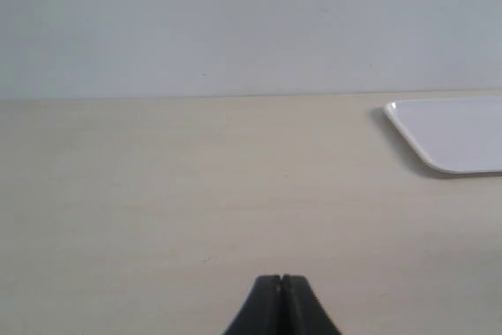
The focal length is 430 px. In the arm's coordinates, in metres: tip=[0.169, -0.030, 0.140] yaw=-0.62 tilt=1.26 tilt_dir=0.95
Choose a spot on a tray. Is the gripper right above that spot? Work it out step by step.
Tray: at (481, 133)
Where the gripper would land: below the image
Error right in the image ≈ 0.219 m
Error up in the image ≈ 0.343 m
Image right, in the arm's axes = (cos(yaw), sin(yaw)) = (cos(-0.62), sin(-0.62)) = (0.814, -0.581)
Image up, in the arm's axes = (-sin(yaw), cos(yaw)) = (0.581, 0.814)
Move = error right × image right + error up × image up = 0.219 × (0.814, -0.581) + 0.343 × (0.581, 0.814) = (0.378, 0.152) m
Target = tip + move = (0.169, -0.030) + (0.378, 0.152) = (0.547, 0.122) m
Distance to move = √(0.378² + 0.152²) = 0.407 m
Lined up (within 0.02 m)? 0.407 ≥ 0.02, so no
